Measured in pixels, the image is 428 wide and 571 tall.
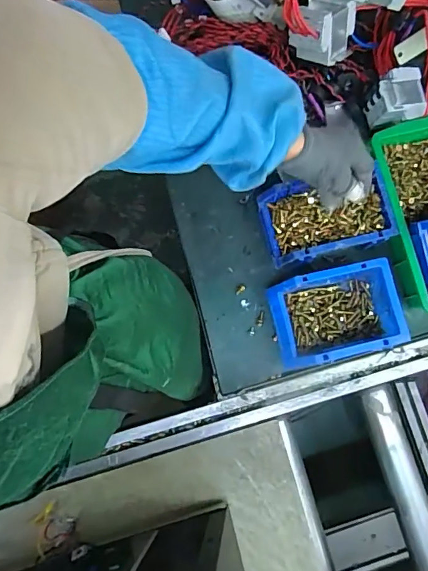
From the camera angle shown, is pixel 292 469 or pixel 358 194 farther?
pixel 292 469

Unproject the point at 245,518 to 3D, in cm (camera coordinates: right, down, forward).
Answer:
(4.7, 29.7, 57.3)

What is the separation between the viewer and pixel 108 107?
0.256 m

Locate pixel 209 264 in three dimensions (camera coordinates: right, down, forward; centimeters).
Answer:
(0.0, -3.0, 61.8)

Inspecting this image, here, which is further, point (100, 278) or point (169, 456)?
point (169, 456)

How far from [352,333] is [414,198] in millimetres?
201

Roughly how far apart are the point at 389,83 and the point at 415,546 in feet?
2.022

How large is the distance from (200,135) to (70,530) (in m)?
0.508

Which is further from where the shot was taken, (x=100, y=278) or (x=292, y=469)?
(x=292, y=469)

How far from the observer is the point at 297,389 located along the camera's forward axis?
595 mm

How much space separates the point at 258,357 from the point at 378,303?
0.172 meters

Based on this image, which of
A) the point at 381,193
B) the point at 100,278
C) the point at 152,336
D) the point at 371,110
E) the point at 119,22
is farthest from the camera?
the point at 371,110

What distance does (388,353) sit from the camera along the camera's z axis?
592mm

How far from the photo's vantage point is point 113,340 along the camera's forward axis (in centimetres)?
43.7

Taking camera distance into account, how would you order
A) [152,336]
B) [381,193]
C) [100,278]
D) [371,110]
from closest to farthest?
1. [100,278]
2. [152,336]
3. [381,193]
4. [371,110]

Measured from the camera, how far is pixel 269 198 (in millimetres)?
564

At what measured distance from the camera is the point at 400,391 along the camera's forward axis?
2.689 feet

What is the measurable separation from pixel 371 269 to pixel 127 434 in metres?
0.387

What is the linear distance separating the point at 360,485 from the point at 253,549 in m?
0.675

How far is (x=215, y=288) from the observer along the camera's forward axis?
2.001ft

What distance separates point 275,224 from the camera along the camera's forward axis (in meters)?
0.577

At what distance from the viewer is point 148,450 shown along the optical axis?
60.3cm

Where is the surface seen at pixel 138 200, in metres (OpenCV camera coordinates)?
(-0.225, -0.274, 1.421)
